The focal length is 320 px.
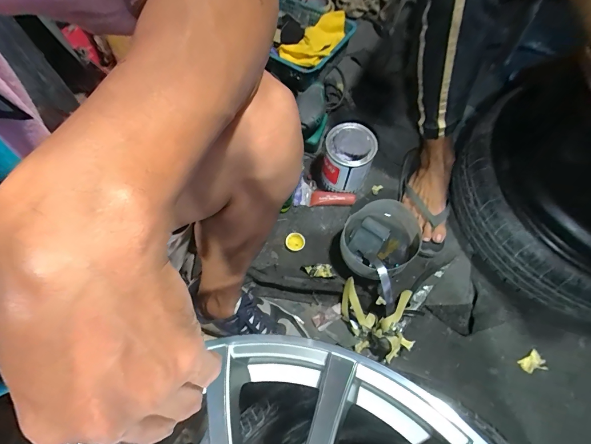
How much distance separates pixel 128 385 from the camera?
5.16 inches

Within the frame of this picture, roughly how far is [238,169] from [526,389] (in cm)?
66.7

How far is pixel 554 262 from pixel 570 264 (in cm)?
2.0

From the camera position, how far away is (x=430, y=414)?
0.849ft

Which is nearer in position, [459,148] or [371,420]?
[371,420]

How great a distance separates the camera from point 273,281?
637 millimetres

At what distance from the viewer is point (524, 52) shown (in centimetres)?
94.1

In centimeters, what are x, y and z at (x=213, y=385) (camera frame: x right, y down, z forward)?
(-7.6, 15.3, 29.6)

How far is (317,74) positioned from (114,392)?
31.73 inches

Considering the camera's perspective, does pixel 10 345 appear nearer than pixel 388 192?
Yes

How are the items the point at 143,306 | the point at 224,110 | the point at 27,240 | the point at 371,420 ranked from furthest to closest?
the point at 371,420 > the point at 224,110 > the point at 143,306 > the point at 27,240

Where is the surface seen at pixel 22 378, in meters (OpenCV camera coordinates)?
(-0.103, 0.059, 0.120)

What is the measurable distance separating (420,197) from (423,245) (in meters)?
0.103

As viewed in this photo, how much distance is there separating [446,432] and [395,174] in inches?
24.30

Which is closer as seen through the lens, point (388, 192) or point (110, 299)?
point (110, 299)

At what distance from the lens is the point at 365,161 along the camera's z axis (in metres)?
0.649

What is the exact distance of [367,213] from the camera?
677 millimetres

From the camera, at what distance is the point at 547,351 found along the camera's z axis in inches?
24.10

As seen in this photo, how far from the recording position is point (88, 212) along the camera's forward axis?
10.7cm

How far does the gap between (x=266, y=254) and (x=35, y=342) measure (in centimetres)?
57.8

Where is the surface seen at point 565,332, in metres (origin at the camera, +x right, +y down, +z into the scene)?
(0.517, 0.211, 0.608)

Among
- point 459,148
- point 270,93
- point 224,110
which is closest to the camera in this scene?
point 224,110

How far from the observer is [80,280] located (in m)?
0.107
